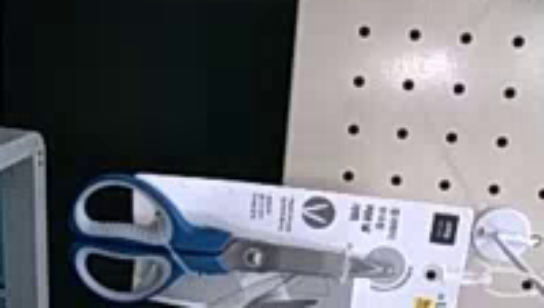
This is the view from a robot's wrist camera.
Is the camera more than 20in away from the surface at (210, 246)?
No.
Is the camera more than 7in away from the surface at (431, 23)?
Yes.
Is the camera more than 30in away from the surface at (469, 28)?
No.
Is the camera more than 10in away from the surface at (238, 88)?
Yes.
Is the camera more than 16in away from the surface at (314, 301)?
No.
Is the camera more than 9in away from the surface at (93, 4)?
Yes.
